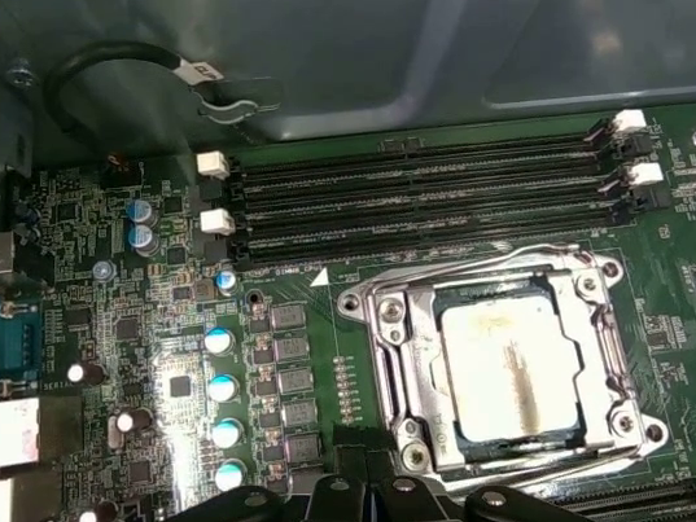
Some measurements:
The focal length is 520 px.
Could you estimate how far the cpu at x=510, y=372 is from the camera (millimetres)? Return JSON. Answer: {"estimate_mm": 169}
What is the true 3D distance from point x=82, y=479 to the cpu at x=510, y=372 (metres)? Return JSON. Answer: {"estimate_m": 0.140}
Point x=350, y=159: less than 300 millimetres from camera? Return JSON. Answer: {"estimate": true}
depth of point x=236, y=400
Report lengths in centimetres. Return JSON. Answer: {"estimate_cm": 16.7}
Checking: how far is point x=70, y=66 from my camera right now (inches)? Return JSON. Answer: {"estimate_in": 4.9}
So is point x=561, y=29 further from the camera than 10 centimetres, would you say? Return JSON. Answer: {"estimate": true}
